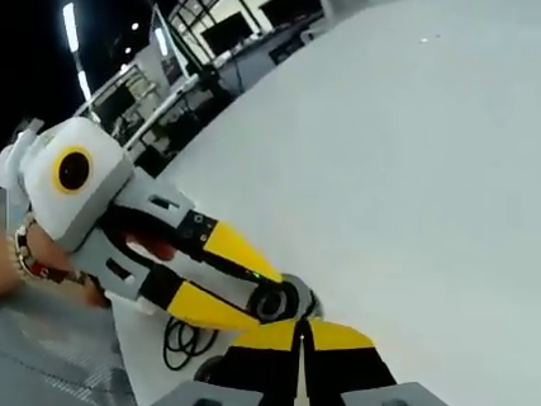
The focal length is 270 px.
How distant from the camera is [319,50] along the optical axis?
0.600 m

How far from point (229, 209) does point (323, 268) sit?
14.2 cm

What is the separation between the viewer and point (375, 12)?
2.249 ft

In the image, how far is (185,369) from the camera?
0.162 metres

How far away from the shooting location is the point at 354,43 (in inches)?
19.02

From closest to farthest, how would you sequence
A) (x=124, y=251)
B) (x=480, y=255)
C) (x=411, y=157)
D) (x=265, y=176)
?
1. (x=480, y=255)
2. (x=124, y=251)
3. (x=411, y=157)
4. (x=265, y=176)

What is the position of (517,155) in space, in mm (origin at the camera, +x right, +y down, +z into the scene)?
(159, -29, 117)

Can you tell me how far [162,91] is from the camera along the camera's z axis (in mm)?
4198

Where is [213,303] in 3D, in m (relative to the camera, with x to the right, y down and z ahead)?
(-0.031, 0.053, 0.132)

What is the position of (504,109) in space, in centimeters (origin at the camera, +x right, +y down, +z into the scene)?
(18.6, -7.3, 14.3)

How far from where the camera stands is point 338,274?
0.494 ft

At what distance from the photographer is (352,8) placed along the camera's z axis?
4.191ft

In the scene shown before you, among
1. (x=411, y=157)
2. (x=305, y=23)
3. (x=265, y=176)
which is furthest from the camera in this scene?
(x=305, y=23)

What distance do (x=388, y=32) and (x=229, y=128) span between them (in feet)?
1.265

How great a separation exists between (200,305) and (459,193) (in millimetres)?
162

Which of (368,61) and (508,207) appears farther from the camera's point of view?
(368,61)

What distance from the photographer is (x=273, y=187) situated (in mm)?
258

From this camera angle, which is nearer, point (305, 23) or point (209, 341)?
point (209, 341)

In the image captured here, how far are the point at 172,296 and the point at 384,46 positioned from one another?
48.1 cm

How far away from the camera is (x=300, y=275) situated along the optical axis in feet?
0.548

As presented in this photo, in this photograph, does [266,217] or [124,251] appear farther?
[266,217]

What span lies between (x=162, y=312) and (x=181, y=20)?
17.142ft

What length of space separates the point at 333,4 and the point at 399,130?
58.80 inches
